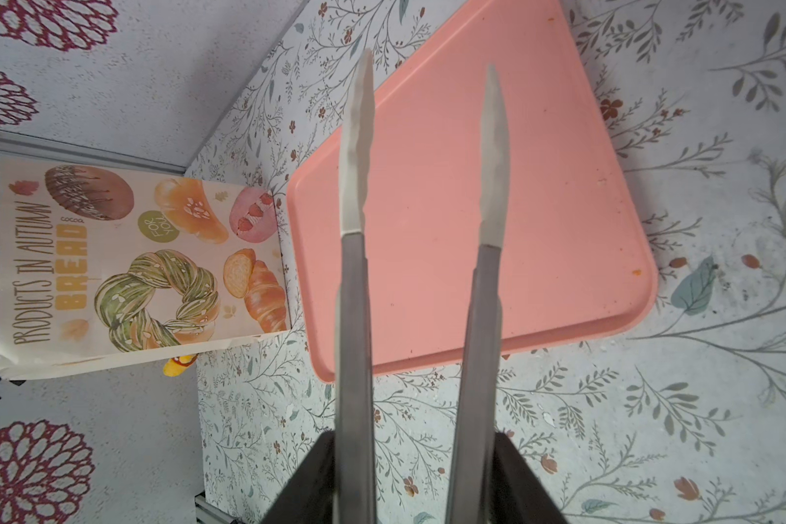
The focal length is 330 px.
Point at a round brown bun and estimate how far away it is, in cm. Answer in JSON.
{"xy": [92, 192], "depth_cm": 34.4}
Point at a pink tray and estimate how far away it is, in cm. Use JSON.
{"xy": [576, 268], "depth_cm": 23.2}
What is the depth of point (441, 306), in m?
0.31
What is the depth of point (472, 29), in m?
0.28
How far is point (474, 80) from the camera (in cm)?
28.3
